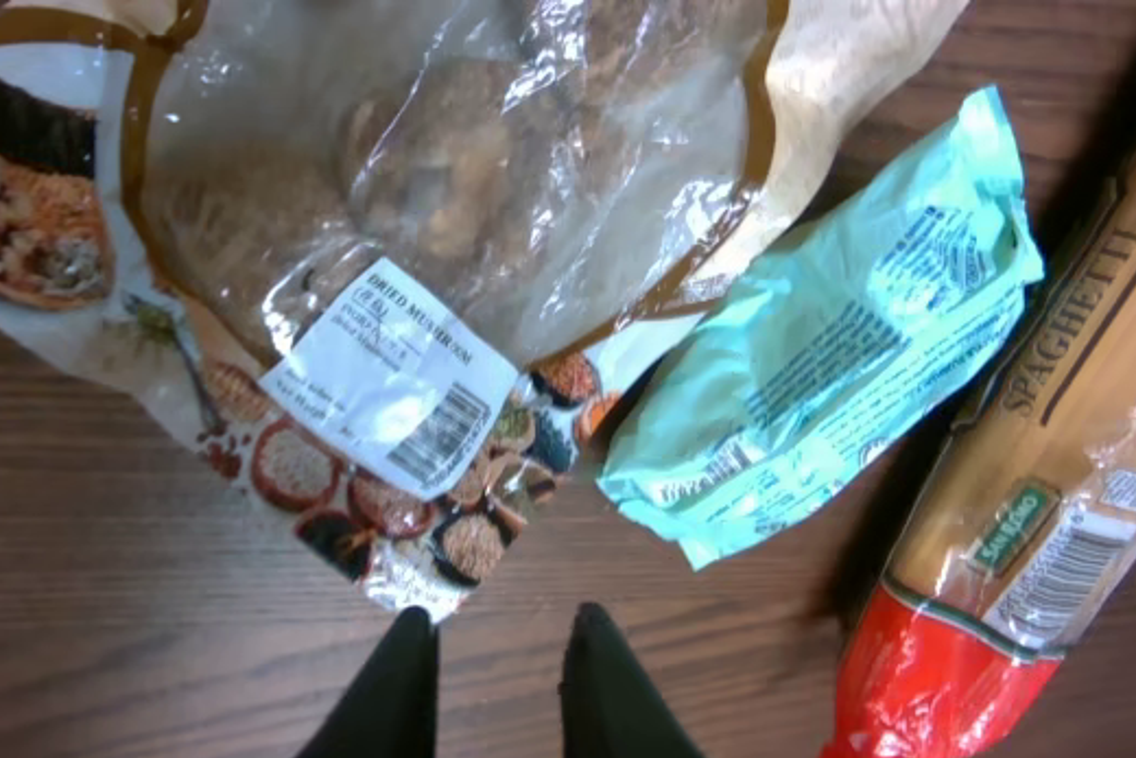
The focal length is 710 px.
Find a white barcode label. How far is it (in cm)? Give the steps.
Position in the image: (392, 383)
Edges: (320, 318), (476, 456)
Span in pixels = √((476 - 320)² + (456 - 318)²) = 208 px
Physical span ≈ 4.8 cm
Depth = focal length × physical span / span in pixels = 710 × 4.8 / 208 = 16.4 cm
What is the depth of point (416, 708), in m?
0.08
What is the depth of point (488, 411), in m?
0.17
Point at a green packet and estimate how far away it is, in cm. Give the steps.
Position in the image: (868, 315)
Edges: (631, 517), (1023, 183)
Span in pixels = √((1023 - 631)² + (517 - 183)²) = 515 px
Physical span ≈ 12.3 cm
Depth = focal length × physical span / span in pixels = 710 × 12.3 / 515 = 17.0 cm
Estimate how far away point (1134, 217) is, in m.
0.18
